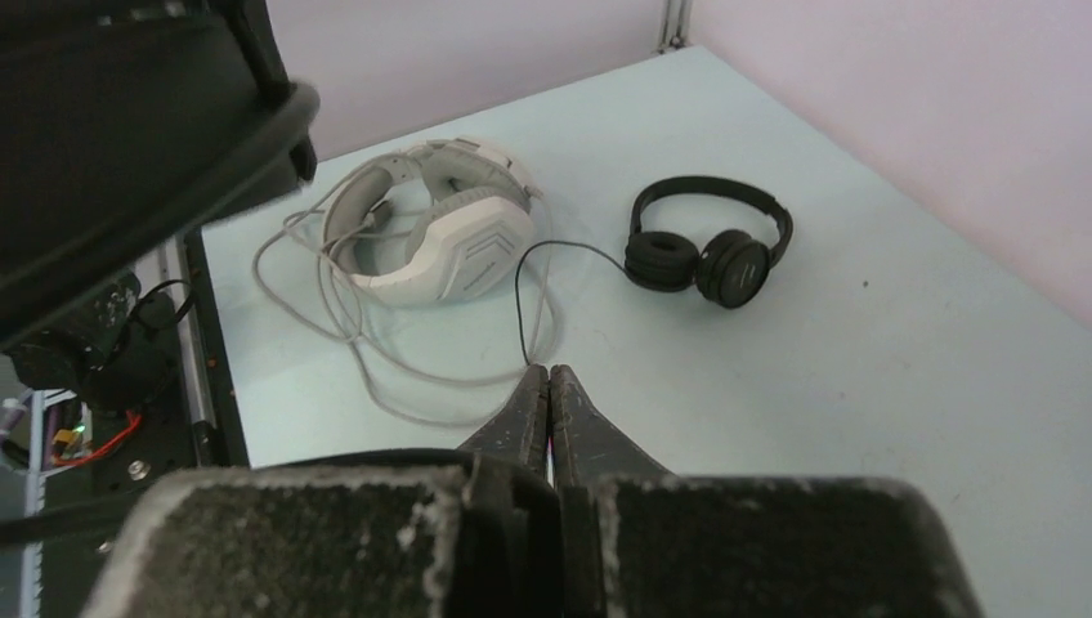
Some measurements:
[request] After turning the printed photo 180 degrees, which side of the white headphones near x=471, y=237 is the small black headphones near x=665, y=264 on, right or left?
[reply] Left
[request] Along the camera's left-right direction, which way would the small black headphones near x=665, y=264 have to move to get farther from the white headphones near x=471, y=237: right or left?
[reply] Right
